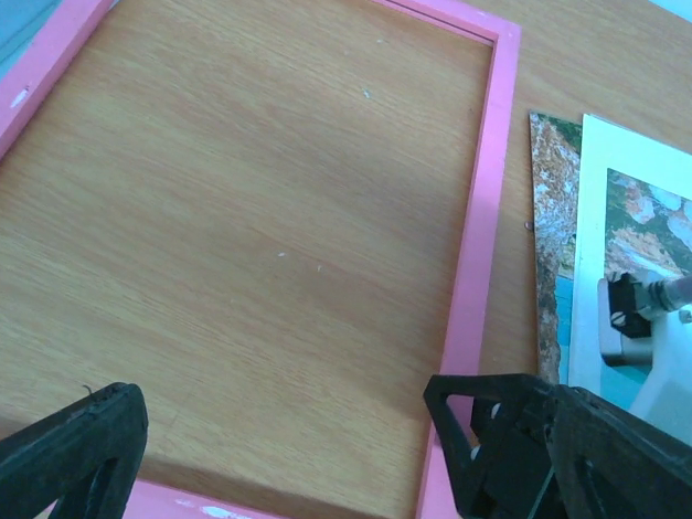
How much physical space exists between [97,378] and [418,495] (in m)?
0.19

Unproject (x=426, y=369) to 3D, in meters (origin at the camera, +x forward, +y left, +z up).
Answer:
(0.275, -0.051, -0.070)

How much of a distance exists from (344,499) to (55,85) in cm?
32.3

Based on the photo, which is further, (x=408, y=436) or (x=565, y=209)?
(x=565, y=209)

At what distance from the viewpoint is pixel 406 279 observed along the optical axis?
0.29 meters

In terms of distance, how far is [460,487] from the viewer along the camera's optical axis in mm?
186

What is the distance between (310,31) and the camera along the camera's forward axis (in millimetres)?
353

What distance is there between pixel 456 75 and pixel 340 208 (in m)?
0.17

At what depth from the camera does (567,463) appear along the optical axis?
87 mm

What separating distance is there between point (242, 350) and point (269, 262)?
5.8cm

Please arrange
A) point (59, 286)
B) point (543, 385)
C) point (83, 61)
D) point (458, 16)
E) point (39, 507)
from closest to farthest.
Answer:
1. point (39, 507)
2. point (543, 385)
3. point (59, 286)
4. point (83, 61)
5. point (458, 16)

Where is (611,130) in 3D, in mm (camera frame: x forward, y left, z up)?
(383, -238, 115)

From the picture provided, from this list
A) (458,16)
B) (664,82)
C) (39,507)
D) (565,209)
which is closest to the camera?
(39,507)

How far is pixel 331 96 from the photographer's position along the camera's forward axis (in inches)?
13.17

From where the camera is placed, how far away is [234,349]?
0.26 meters

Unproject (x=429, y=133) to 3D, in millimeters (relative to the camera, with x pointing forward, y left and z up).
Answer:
(342, -67, 100)

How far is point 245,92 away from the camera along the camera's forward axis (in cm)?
32.0

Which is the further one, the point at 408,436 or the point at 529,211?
the point at 529,211

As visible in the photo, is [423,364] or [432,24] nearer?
[423,364]

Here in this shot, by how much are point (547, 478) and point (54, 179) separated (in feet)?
1.01

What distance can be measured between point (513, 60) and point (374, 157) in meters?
0.17

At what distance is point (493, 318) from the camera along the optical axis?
29.7 centimetres

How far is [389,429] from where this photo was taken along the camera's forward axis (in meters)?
0.26
